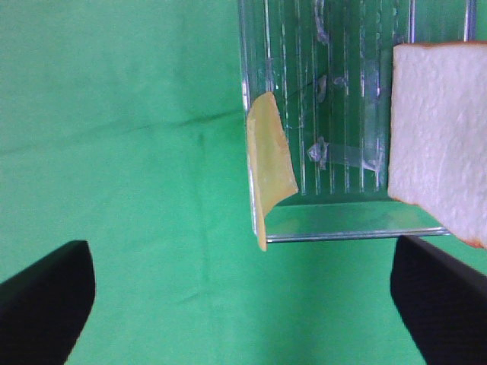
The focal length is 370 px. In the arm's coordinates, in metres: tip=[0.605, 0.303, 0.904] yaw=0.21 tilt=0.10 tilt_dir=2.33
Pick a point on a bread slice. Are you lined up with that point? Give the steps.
Bread slice: pixel (438, 110)
Going straight down, the gripper lands at: (249, 145)
Offset right in the image ≈ 0.108 m
Offset up in the image ≈ 0.037 m
Image right, in the arm's axes = (cos(yaw), sin(yaw)) = (cos(0.21), sin(0.21)) = (0.978, 0.208)
Image up, in the arm's axes = (-sin(yaw), cos(yaw)) = (-0.208, 0.978)
Move = offset right · image right + offset up · image up = 0.108 · (0.978, 0.208) + 0.037 · (-0.208, 0.978) = (0.098, 0.059) m
New position = tip + move = (0.605, 0.303) + (0.098, 0.059) = (0.703, 0.362) m
Distance to move = √(0.098² + 0.059²) = 0.114 m
Lined up (within 0.02 m)? 0.114 ≥ 0.02, so no
